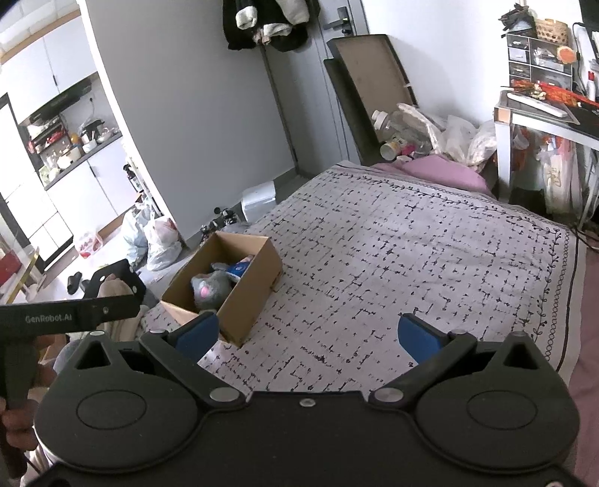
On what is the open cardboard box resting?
The open cardboard box is resting on the bed, which is covered with a patterned cloth.
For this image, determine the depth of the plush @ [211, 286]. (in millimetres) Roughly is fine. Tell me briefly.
The distance from the camera to the plush @ [211, 286] is 478 millimetres.
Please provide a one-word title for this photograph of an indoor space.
Bedroom
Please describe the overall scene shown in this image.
The image shows a cluttered living space with a bed covered by a light cloth bearing a dark pattern, on which an open cardboard box stands. A desk holding various items is at the right, while a kitchen area with white cabinets is visible at the left. Black gripper equipment with blue tips occupies the foreground.
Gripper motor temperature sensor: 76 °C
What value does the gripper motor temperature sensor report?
The gripper motor temperature sensor reports 76 °C.
